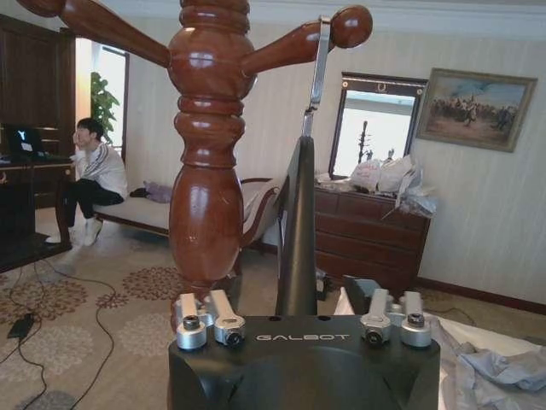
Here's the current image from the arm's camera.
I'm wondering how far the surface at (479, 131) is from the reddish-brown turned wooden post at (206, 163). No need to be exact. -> about 3.2 m
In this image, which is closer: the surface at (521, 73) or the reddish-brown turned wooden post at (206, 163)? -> the reddish-brown turned wooden post at (206, 163)
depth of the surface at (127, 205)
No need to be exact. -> about 3.3 m
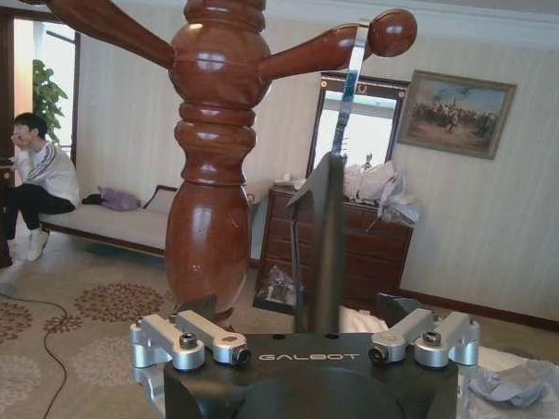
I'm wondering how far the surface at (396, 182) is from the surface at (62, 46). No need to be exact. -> about 3.6 m
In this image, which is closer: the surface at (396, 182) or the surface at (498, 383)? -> the surface at (498, 383)
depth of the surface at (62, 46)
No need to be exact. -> about 3.8 m
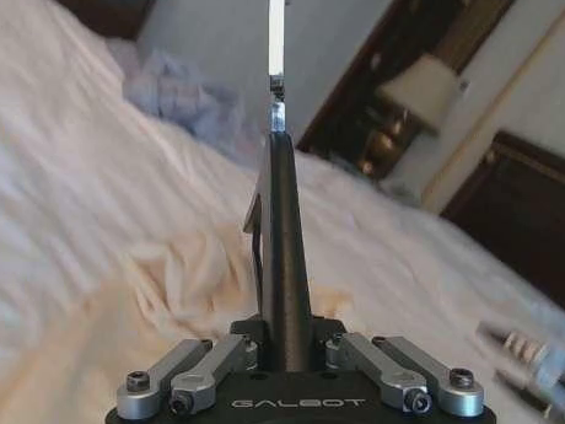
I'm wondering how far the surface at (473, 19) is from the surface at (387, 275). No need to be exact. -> about 2.5 m
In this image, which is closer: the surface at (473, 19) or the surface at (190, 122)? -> the surface at (190, 122)
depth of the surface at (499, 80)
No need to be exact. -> about 2.6 m
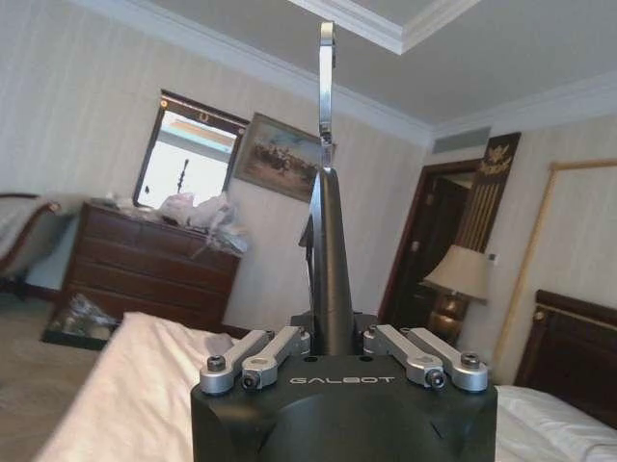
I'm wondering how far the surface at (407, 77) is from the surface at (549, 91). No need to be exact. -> about 1.0 m
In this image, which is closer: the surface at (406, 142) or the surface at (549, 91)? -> the surface at (549, 91)
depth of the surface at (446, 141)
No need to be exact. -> about 3.6 m
